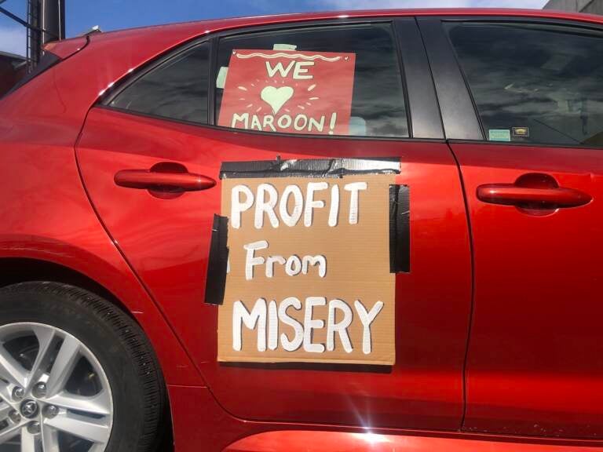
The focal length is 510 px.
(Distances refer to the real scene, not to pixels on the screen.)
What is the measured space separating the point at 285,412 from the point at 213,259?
1.66 ft

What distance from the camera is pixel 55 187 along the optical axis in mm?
1591

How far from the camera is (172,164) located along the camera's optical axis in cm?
158

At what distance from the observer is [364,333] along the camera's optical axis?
1.48 metres

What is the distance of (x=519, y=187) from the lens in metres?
1.48

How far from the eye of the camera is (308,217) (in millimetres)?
1503

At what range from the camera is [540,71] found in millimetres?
1755

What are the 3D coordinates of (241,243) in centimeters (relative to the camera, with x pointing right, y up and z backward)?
(-18, -5, -152)

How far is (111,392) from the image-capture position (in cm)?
159

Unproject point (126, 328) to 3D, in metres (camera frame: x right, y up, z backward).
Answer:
(-0.55, -0.32, -1.60)

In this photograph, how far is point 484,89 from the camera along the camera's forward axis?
1.69 meters

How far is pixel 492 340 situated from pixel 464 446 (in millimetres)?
319

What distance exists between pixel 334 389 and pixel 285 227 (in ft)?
1.64

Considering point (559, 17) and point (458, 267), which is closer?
point (458, 267)

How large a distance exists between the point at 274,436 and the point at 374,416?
31 centimetres

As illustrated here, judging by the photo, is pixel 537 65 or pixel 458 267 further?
pixel 537 65

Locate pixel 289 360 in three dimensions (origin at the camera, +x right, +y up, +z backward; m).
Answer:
(-0.04, -0.40, -1.52)

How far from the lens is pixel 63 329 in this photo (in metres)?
1.60

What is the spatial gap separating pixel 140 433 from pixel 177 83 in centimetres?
116

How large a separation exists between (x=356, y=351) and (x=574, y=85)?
3.84 ft
